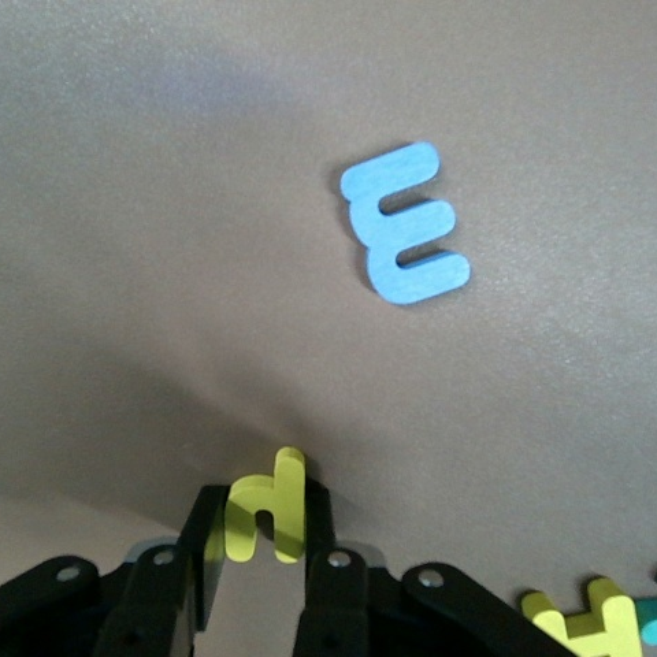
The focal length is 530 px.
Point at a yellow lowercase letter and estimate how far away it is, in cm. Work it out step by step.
Position in the image: (271, 505)
Opposite edges: (226, 505), (304, 505)
Apparent span = 304 - 226 = 78 px
Real span ≈ 2.2 cm
Distance from the camera = focal length × real span / apparent span = 530 × 2.2 / 78 = 14.9 cm
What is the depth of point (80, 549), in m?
0.16
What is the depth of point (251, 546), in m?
0.15
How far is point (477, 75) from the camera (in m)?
0.13
